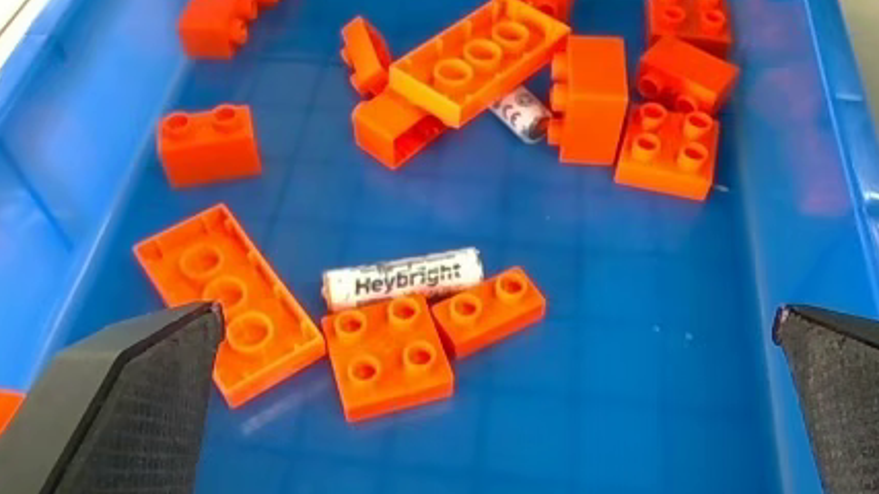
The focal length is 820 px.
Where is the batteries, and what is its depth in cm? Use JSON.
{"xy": [404, 276], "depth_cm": 23.1}
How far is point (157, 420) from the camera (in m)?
0.078
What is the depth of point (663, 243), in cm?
25.0
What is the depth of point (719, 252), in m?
0.249
